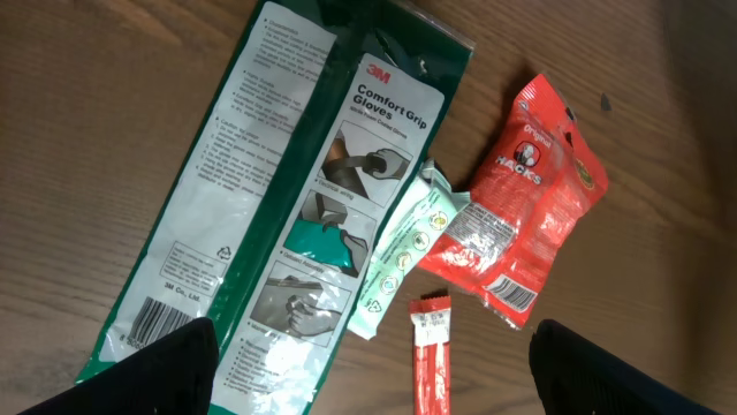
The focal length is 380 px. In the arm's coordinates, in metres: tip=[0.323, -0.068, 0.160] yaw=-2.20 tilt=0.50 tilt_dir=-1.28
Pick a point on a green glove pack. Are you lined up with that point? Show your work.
Green glove pack: at (347, 67)
Where the gripper would land: (297, 249)
Gap right in the picture ≈ 0.031 m
Gap up in the picture ≈ 0.113 m
Picture right, in the arm's axes = (cos(yaw), sin(yaw)) = (cos(-2.20), sin(-2.20)) = (-0.589, -0.808)
Picture up, in the arm's axes = (-sin(yaw), cos(yaw)) = (0.808, -0.589)
Move = gap right · picture right + gap up · picture up = 0.031 · (-0.589, -0.808) + 0.113 · (0.808, -0.589) = (0.073, -0.092) m
New position = tip + move = (0.323, -0.068) + (0.073, -0.092) = (0.396, -0.160) m
Distance to move = √(0.073² + (-0.092)²) = 0.117 m
Lined up (within 0.02 m)? 0.117 ≥ 0.02, so no
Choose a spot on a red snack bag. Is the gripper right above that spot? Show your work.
Red snack bag: at (541, 182)
Where the gripper would land: (297, 249)
Gap right in the picture ≈ 0.168 m
Gap up in the picture ≈ 0.042 m
Picture right, in the arm's axes = (cos(yaw), sin(yaw)) = (cos(-2.20), sin(-2.20)) = (-0.589, -0.808)
Picture up, in the arm's axes = (-sin(yaw), cos(yaw)) = (0.808, -0.589)
Move = gap right · picture right + gap up · picture up = 0.168 · (-0.589, -0.808) + 0.042 · (0.808, -0.589) = (-0.065, -0.160) m
New position = tip + move = (0.323, -0.068) + (-0.065, -0.160) = (0.258, -0.228) m
Distance to move = √((-0.065)² + (-0.160)²) = 0.173 m
Lined up (within 0.02 m)? 0.173 ≥ 0.02, so no
